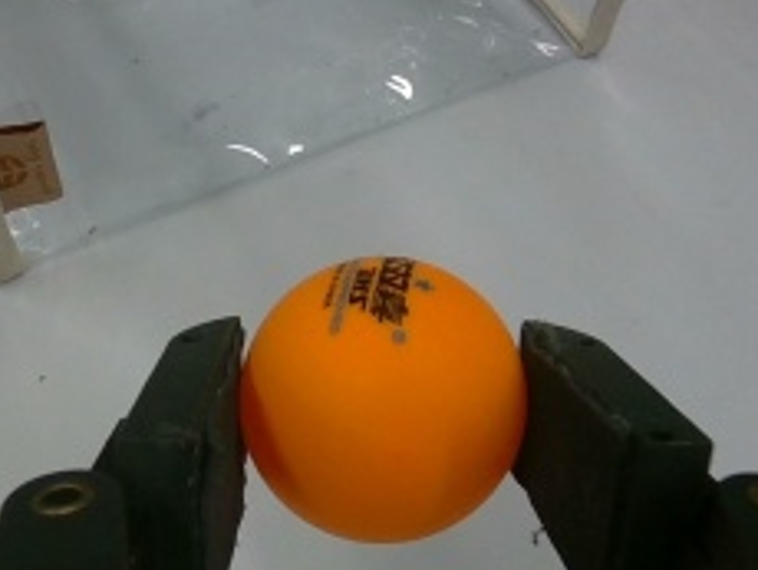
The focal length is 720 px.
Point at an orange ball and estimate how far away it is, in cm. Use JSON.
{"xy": [383, 387], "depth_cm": 7.2}
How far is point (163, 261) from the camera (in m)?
0.23
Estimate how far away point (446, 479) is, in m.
0.08
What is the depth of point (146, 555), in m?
0.07
